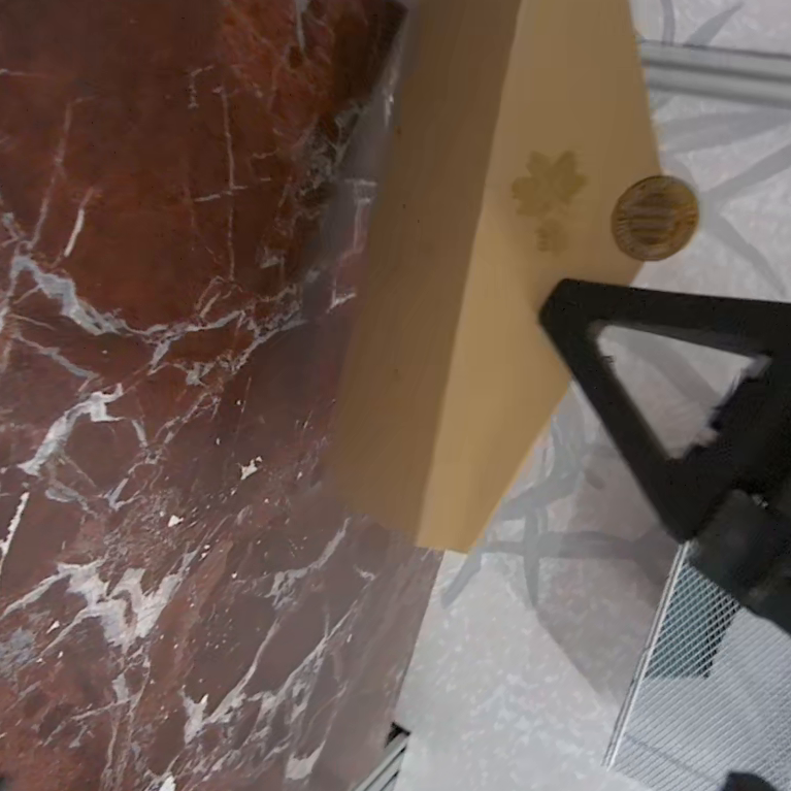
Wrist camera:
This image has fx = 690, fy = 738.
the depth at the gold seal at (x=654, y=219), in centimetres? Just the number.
21.2

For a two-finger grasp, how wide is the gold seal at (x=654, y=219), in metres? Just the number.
0.025

